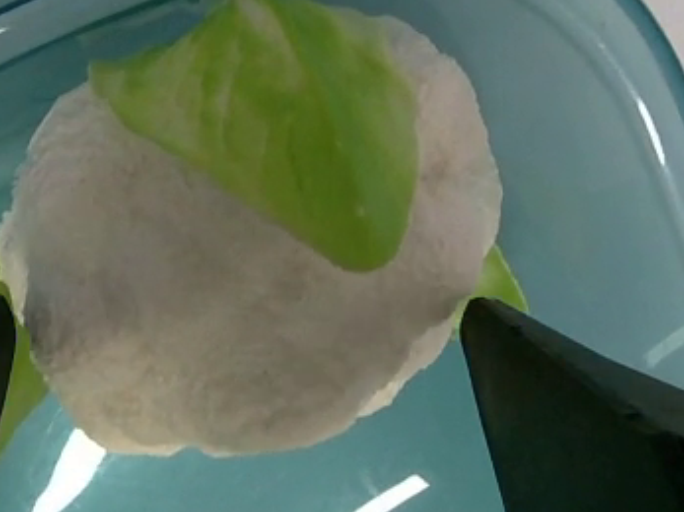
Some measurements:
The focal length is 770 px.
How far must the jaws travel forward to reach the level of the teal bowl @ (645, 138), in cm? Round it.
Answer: 9
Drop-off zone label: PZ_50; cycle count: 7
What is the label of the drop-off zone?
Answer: The label of the drop-off zone is PZ_50.
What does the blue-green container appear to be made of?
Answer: Glossy plastic or glass
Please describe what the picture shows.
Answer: The picture shows a pale, rounded object with green leaf-like pieces above and beneath it in a glossy blue-green container, with dark gripper fingers at the edges.
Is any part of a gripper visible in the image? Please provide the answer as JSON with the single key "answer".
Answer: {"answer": "yes"}
